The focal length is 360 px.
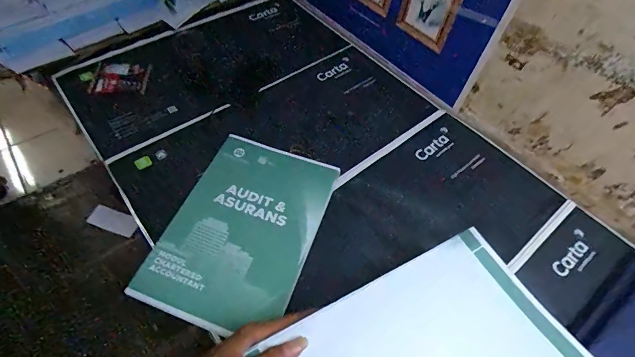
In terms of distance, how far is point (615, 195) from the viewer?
60.7 cm

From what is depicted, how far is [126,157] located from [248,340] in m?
0.451

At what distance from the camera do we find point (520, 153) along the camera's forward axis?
698 millimetres

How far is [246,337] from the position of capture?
37.0cm

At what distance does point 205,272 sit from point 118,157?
0.959 ft

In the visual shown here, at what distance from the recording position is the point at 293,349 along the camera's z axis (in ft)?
1.175

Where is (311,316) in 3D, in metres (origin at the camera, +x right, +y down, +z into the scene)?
(-0.007, 0.148, 0.385)

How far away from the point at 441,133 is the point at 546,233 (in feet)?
0.821

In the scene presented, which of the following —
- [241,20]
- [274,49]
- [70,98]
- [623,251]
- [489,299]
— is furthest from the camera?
[274,49]

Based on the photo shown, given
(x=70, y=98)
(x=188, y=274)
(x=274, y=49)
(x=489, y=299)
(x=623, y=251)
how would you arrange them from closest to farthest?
(x=489, y=299)
(x=188, y=274)
(x=623, y=251)
(x=70, y=98)
(x=274, y=49)

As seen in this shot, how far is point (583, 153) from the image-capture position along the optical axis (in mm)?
612

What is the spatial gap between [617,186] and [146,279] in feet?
2.444

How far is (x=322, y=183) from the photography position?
62.2 cm

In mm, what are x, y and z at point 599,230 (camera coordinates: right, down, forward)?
(470, 86, 617)

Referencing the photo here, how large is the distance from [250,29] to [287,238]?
0.600m

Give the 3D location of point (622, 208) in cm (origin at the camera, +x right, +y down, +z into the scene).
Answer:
(50.1, 5.0, 60.8)

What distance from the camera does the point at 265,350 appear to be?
1.181 feet

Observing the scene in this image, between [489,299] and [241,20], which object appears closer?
[489,299]

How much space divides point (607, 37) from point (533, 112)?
15.5 cm

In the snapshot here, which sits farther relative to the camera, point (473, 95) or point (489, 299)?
point (473, 95)

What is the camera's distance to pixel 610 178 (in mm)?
600

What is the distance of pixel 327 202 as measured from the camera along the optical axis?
61.0cm

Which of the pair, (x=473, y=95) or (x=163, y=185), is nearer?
(x=473, y=95)
